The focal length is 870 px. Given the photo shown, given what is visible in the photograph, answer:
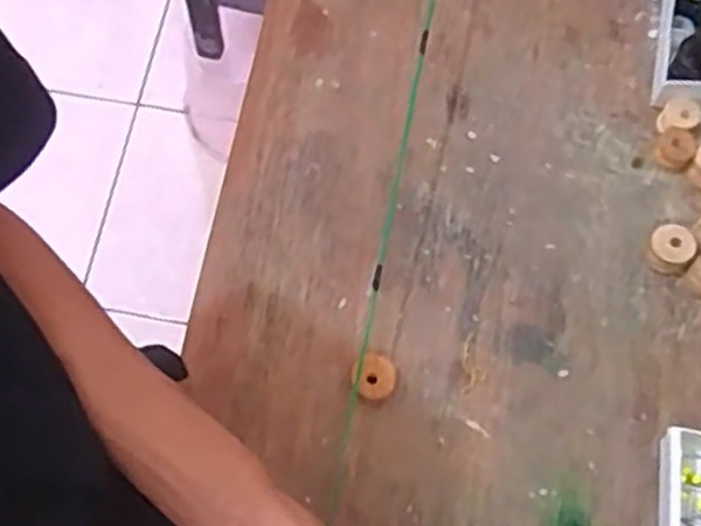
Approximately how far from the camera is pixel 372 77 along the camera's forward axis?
766 mm

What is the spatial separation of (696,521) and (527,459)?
12.3 cm

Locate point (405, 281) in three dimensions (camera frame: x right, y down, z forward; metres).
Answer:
(0.044, 0.014, 0.697)

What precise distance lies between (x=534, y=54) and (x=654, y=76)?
10.2 centimetres

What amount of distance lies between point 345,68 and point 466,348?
271mm

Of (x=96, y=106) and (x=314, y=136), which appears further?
(x=96, y=106)

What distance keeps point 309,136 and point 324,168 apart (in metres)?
0.036

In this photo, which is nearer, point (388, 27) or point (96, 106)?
point (388, 27)

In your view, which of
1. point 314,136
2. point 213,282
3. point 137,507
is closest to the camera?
point 137,507

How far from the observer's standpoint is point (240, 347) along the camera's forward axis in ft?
2.163

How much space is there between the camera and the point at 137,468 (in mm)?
447

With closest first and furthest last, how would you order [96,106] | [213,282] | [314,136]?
[213,282]
[314,136]
[96,106]

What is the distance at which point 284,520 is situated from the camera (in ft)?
1.455

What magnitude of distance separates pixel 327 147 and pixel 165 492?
0.371 metres

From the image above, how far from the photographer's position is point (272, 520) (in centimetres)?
44.3

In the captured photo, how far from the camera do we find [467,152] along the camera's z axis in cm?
74.2

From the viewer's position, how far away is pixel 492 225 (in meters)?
0.723

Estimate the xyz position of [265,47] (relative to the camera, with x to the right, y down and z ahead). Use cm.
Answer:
(-7.6, -19.2, 77.3)

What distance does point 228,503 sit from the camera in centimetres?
44.4

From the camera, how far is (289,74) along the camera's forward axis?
2.523 feet

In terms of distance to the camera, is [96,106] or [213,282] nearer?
[213,282]

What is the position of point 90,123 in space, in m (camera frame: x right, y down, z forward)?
(-0.470, -0.253, 1.555)

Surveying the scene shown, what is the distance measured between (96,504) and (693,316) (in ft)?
1.586
